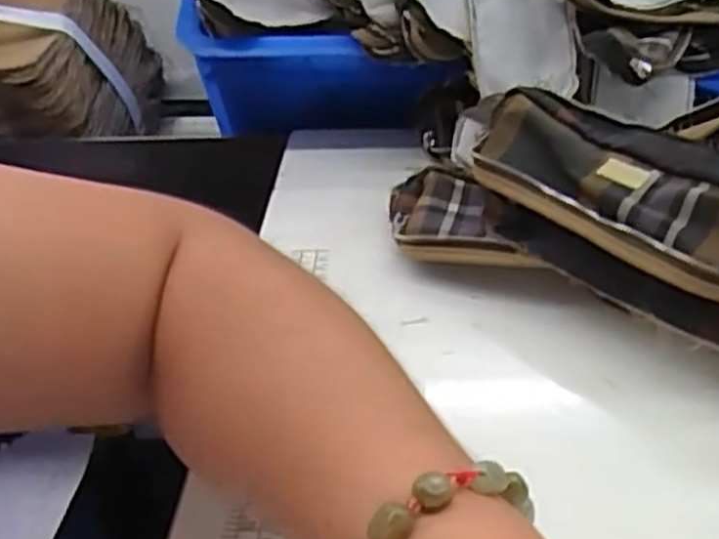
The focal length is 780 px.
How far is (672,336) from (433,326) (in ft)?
0.402

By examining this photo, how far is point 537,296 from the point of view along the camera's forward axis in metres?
0.420

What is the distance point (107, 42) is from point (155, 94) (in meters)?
0.081

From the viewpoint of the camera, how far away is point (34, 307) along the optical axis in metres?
0.279

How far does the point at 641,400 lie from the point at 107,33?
0.562 m

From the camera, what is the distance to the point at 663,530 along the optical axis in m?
0.341

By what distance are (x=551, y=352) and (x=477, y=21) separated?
246mm

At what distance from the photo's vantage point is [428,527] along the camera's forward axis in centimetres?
20.8

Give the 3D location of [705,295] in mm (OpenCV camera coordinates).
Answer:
(159, 12, 347)

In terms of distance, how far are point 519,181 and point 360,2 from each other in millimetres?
198

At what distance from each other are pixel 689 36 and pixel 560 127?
14.2 centimetres

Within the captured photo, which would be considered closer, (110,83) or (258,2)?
(258,2)

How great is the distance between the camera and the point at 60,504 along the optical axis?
761 millimetres

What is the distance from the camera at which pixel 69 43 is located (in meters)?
0.646

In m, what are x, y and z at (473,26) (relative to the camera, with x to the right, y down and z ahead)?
(0.076, -0.161, 0.514)

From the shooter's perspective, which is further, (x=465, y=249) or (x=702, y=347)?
(x=465, y=249)

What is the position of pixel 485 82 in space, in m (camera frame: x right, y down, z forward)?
(0.080, -0.120, 0.495)

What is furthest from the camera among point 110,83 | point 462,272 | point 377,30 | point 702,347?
point 110,83

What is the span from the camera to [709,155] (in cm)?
38.4

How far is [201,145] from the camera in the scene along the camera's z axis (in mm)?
629

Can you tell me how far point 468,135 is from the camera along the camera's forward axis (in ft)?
1.567

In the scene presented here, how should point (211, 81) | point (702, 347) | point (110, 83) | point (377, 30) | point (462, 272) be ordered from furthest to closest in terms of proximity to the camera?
point (110, 83) > point (211, 81) > point (377, 30) > point (462, 272) > point (702, 347)
